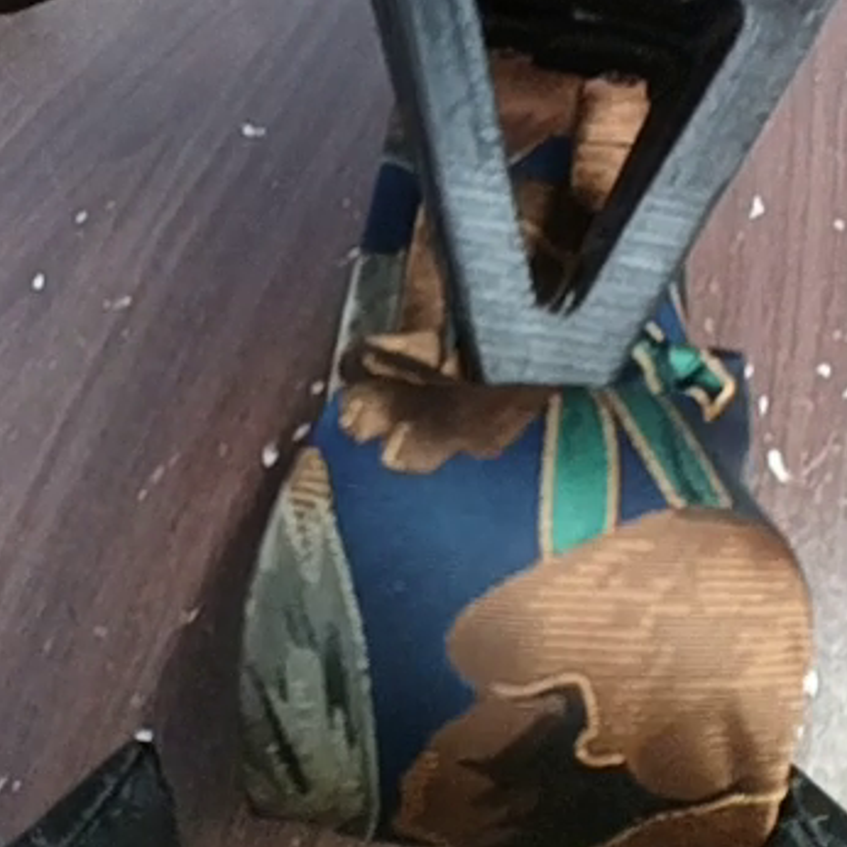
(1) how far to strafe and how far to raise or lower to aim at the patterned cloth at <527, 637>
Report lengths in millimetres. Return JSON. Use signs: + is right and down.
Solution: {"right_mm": 8, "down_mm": -31}
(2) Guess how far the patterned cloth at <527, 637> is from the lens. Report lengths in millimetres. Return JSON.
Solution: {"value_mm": 77}
